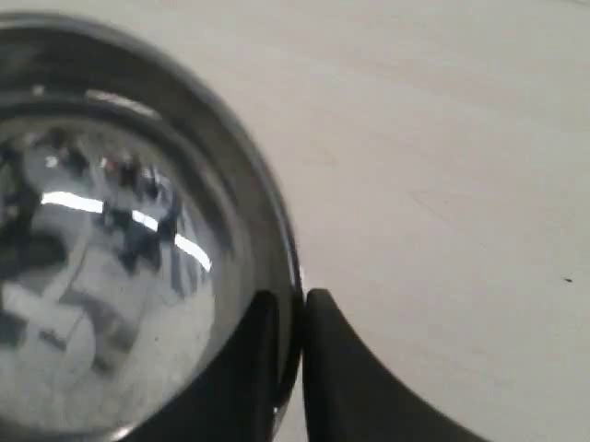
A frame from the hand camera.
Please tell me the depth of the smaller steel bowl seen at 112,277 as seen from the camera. It's about 145 mm away.
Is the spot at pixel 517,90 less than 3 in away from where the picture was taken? No.
